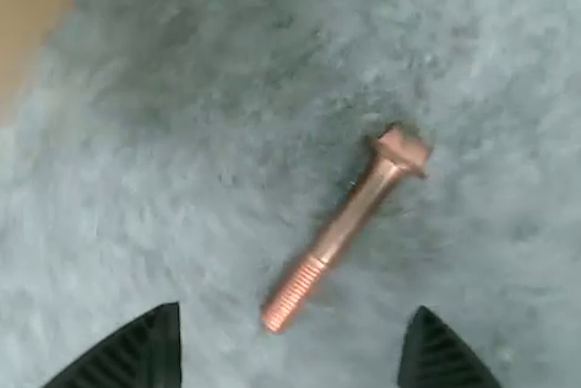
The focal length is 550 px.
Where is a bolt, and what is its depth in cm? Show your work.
Location: (347, 227)
Endpoints: (266, 299), (415, 137)
Span in pixels = √((415 - 266)² + (299 - 137)²) = 220 px
True span ≈ 6.9 cm
Distance from the camera = focal length · true span / span in pixels = 550 · 6.9 / 220 = 17.2 cm
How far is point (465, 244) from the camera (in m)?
0.17
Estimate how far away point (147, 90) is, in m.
0.18
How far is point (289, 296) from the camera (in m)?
0.18
